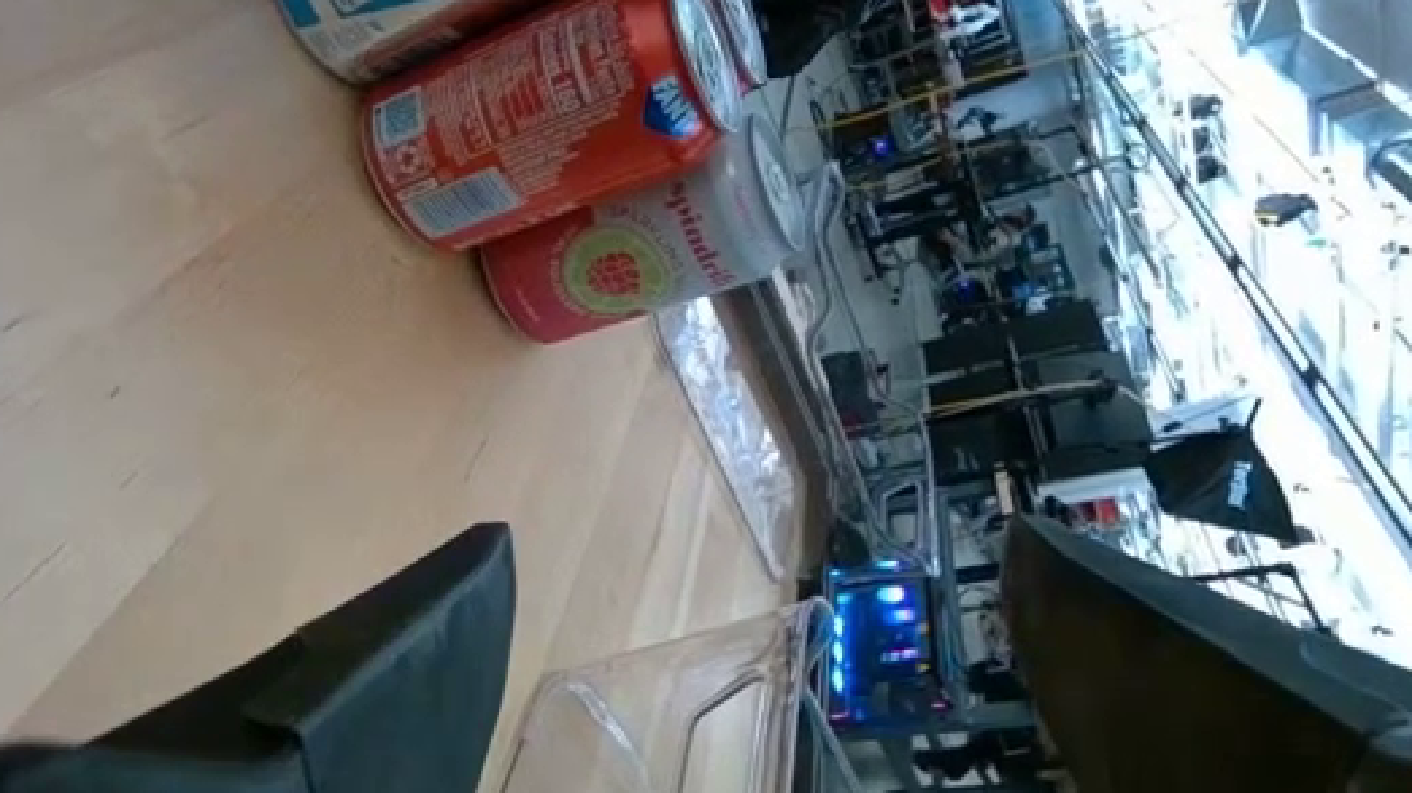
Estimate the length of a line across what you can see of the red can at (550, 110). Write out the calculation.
True size ≈ 5.8 cm
Edges: (511, 26), (592, 199)
Size in pixels = √((592 − 511)² + (199 − 26)²) = 191 px
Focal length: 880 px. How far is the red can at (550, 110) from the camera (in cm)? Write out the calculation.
Distance from the camera = focal length × true size / size in pixels = 880 × 5.8 / 191 = 26.7 cm
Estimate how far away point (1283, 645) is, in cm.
7.1
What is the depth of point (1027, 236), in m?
4.249
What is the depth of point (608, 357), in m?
0.446
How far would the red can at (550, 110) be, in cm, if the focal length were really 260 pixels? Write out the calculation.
Distance from the camera = focal length × true size / size in pixels = 260 × 5.8 / 191 = 7.9 cm
